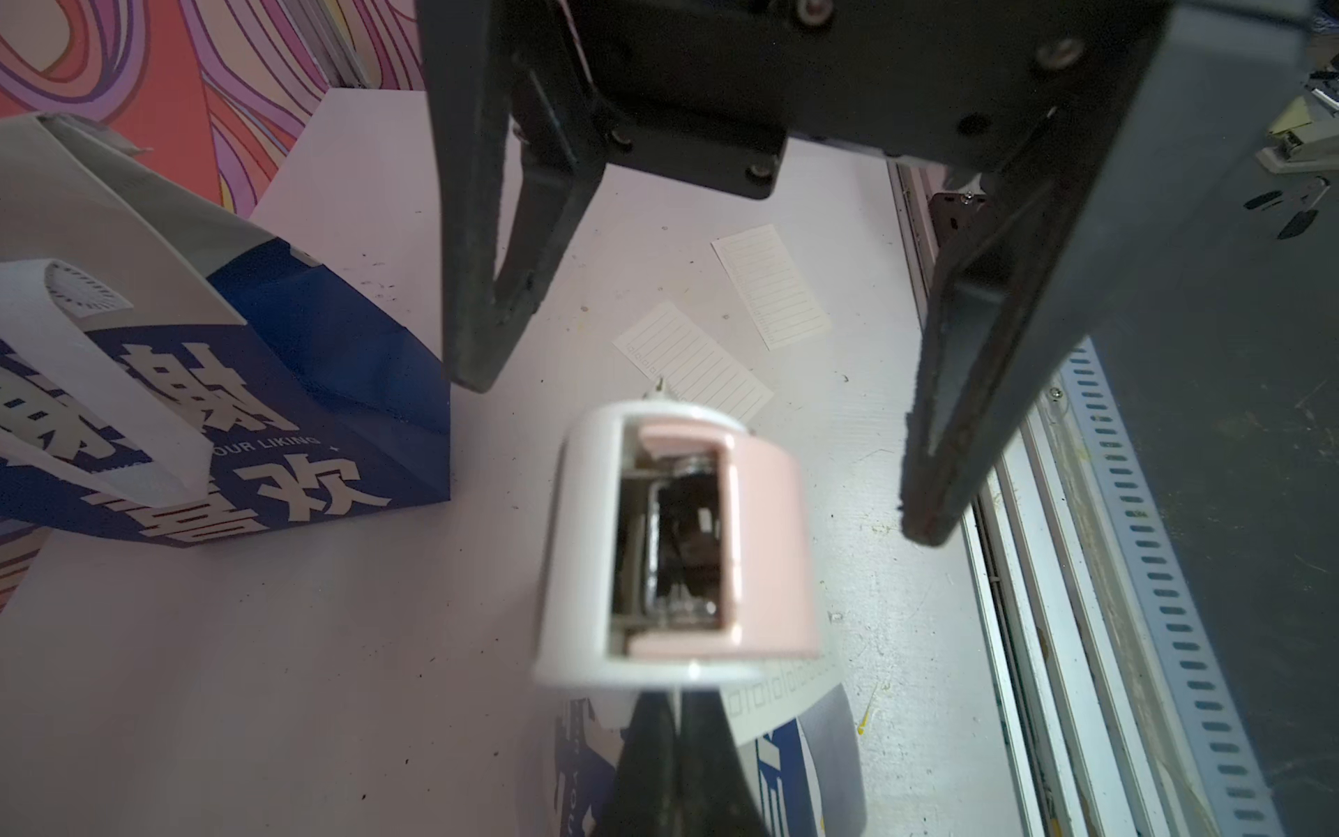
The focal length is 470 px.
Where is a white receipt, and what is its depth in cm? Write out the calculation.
Location: (769, 283)
Opposite edges: (744, 300), (799, 270)
Apparent size = sqrt((799 - 744)**2 + (300 - 270)**2) = 63 px
True size ~ 6.5 cm
Distance from the camera = focal length * true size / apparent size = 470 * 6.5 / 63 = 48.5 cm
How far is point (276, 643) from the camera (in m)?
0.327
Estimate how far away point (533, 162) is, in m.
0.120
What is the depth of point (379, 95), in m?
0.602
